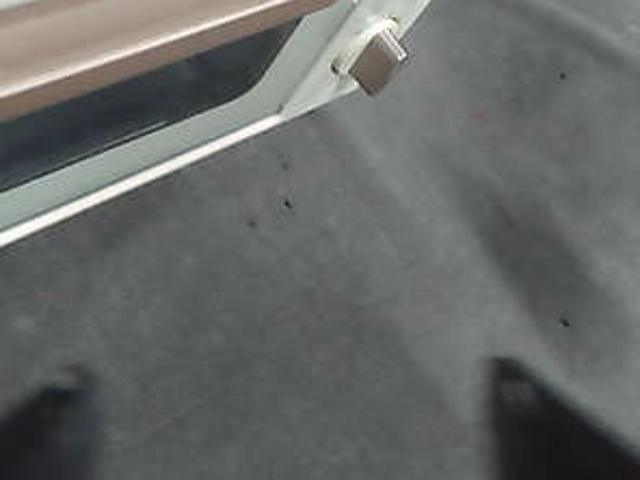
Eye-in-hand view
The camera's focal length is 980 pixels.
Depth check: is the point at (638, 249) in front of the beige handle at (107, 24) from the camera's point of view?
Nope

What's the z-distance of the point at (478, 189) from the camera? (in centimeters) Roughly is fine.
56 cm or so.

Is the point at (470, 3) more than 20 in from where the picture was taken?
Yep

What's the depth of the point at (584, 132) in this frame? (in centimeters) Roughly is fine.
Approximately 63 cm.

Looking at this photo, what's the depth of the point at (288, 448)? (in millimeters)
Looks like 425 mm.

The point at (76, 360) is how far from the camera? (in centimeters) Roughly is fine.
Around 40 cm.

